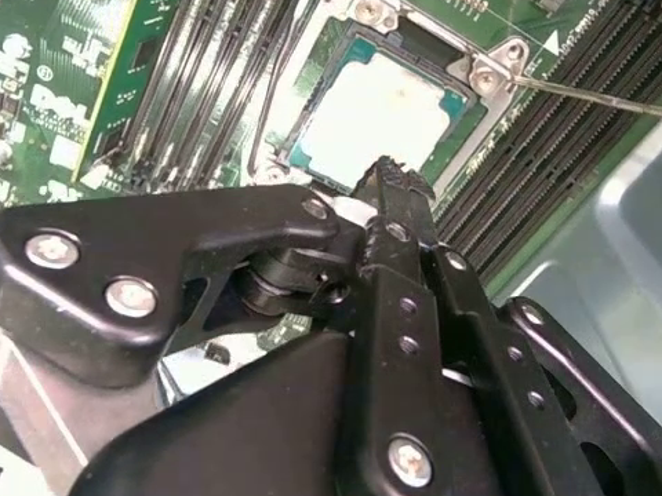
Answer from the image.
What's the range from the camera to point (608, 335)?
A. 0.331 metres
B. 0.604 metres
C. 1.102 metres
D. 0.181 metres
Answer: D. 0.181 metres
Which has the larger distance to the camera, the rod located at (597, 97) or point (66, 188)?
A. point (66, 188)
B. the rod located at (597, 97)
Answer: A. point (66, 188)
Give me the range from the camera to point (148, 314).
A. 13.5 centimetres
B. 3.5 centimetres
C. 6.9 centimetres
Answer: C. 6.9 centimetres
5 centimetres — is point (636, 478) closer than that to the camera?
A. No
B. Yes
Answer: A. No
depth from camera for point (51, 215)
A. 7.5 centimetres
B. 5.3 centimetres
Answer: A. 7.5 centimetres
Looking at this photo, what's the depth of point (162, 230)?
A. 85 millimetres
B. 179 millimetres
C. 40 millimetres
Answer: A. 85 millimetres
